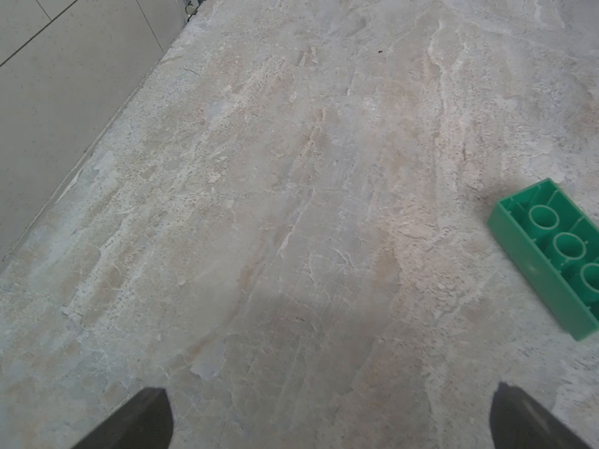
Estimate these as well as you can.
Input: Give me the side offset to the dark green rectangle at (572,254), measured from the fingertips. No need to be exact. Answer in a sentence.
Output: The side-to-side move that centers the gripper on the dark green rectangle at (572,254) is 10 cm to the right.
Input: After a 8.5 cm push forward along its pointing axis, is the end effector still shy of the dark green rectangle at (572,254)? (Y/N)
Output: N.
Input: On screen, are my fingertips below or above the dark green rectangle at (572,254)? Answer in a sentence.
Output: The fingertips appear below the dark green rectangle at (572,254) in the image.
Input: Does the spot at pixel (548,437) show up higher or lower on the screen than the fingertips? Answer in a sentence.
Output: The spot at pixel (548,437) is lower in the image.
